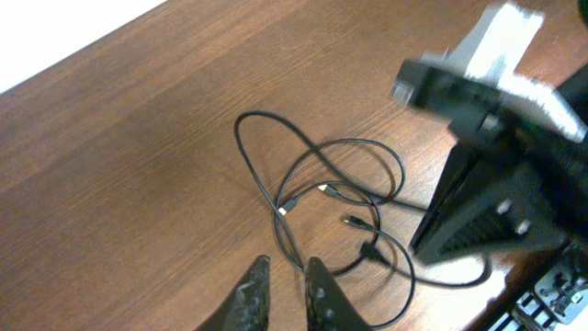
Relative to my fingertips, how far to the side is the small plug at column 370, row 252?
It's 0.118m to the right.

Is the gripper going to be short of the small plug at column 370, row 252 even after moving 0.71m in the direction it points?
no

